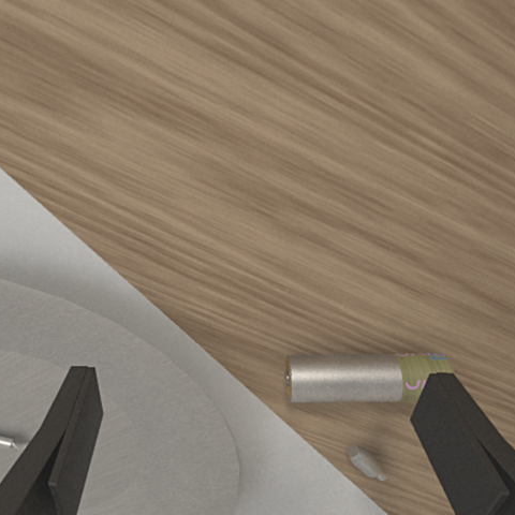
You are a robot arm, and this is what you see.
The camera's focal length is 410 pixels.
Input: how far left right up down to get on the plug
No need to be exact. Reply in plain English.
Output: Just 7 cm right and 10 cm down.
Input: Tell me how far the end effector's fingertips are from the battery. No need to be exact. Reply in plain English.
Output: Distance is 6 cm.
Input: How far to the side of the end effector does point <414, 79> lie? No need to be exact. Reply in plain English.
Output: Best guess: 5 cm right.
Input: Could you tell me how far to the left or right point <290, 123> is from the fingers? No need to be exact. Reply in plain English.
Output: Close to 1 cm right.
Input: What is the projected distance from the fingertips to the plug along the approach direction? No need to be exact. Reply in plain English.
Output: The plug is 4 cm ahead.
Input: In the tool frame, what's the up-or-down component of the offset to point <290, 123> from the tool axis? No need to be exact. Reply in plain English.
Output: Around 8 cm up, I think.
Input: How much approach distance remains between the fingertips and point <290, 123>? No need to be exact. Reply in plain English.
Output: 5 cm forward.
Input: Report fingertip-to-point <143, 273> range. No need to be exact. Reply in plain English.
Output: It measures 7 cm.
